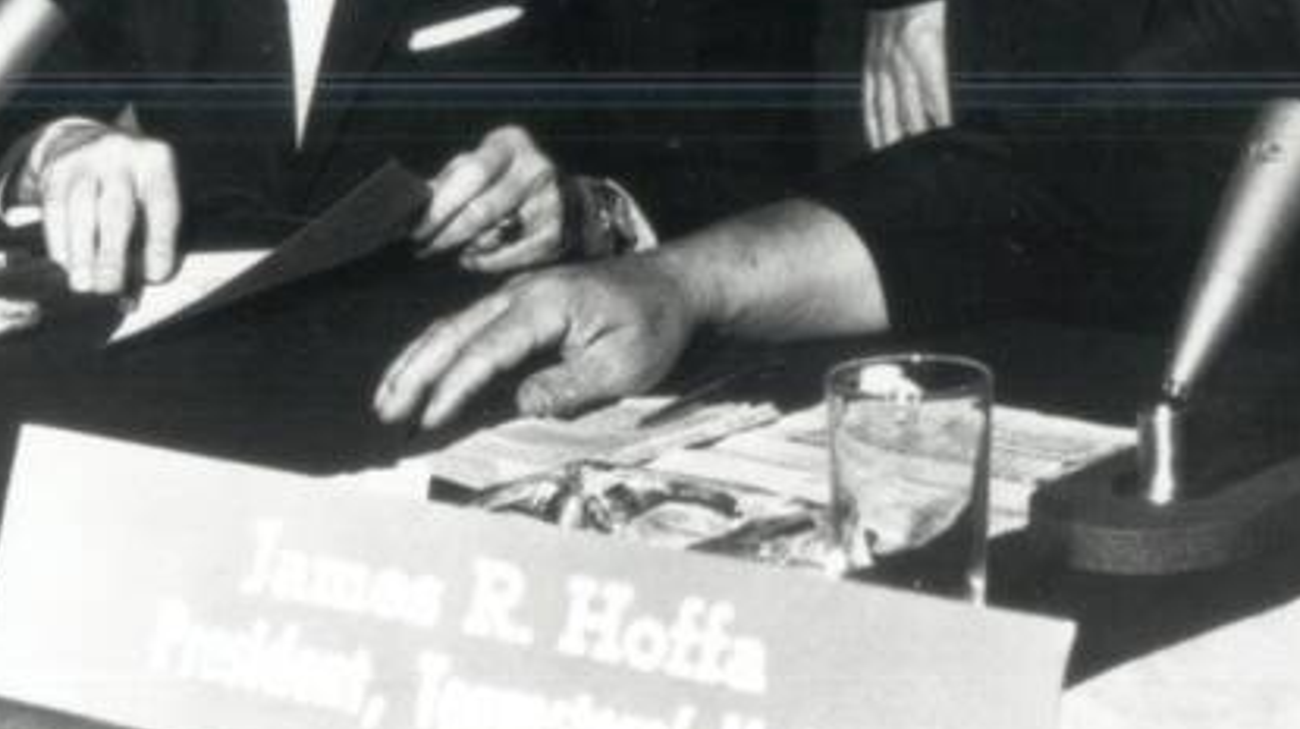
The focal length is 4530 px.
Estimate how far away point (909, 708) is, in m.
1.76
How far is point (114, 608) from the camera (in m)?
1.91
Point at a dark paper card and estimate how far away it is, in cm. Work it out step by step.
Position in the image: (312, 249)
Endpoints: (114, 344), (431, 186)
Span in the image = √((431 - 114)² + (344 - 186)²) = 354 px
True span ≈ 19.1 cm
Depth = focal length × true span / span in the image = 4530 × 19.1 / 354 = 244.4 cm
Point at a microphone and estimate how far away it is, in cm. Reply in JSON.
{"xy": [1213, 312], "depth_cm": 208.8}
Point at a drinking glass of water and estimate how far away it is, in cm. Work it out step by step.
Position in the image: (912, 469)
Endpoints: (899, 359), (924, 589)
Span in the image = √((924 - 899)² + (589 - 359)²) = 231 px
True span ≈ 9.9 cm
Depth = focal length × true span / span in the image = 4530 × 9.9 / 231 = 194.1 cm
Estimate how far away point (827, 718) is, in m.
1.78
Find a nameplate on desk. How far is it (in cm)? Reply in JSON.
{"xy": [535, 670], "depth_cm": 183.3}
